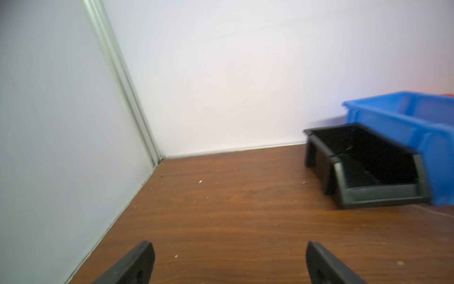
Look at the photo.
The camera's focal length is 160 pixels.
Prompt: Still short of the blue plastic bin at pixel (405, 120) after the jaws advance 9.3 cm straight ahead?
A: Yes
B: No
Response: A

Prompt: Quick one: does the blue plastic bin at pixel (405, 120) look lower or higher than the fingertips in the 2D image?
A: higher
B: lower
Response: A

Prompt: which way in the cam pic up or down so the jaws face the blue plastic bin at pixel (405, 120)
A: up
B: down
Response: A

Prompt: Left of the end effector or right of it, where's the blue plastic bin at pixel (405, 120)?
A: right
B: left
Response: A

